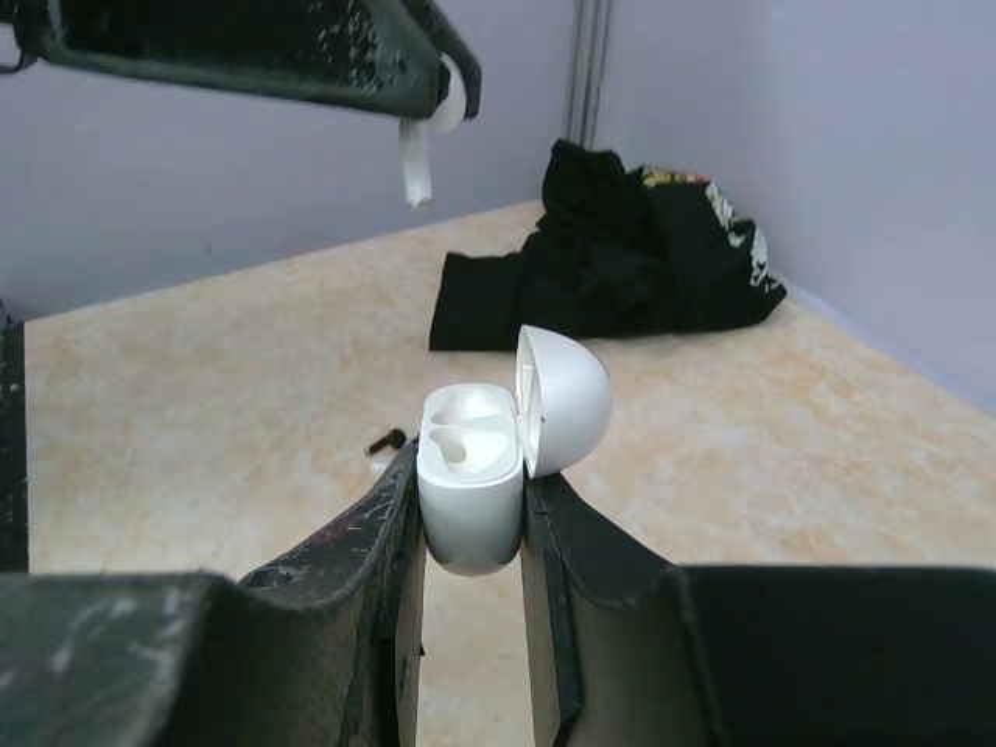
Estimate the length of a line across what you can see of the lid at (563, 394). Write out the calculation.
True span: about 2.6 cm
Edge pixels: (556, 334), (572, 464)
Span in pixels = sqrt((572 - 556)^2 + (464 - 334)^2) = 131 px
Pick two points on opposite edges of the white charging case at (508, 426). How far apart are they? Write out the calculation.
True span: about 4.8 cm
Edge pixels: (426, 536), (573, 341)
Span in pixels = sqrt((573 - 426)^2 + (536 - 341)^2) = 244 px
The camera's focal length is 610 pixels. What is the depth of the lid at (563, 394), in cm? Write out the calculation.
Distance = focal length * true span / span in pixels = 610 * 2.6 / 131 = 12.1 cm
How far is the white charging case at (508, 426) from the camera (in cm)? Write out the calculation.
Distance = focal length * true span / span in pixels = 610 * 4.8 / 244 = 12.0 cm
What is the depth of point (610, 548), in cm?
8.7
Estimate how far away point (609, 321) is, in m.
0.566
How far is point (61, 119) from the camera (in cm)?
57.5
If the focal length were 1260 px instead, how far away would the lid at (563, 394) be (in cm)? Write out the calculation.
Distance = focal length * true span / span in pixels = 1260 * 2.6 / 131 = 25.0 cm
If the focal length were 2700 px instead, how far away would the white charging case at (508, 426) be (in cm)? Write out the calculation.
Distance = focal length * true span / span in pixels = 2700 * 4.8 / 244 = 53.1 cm
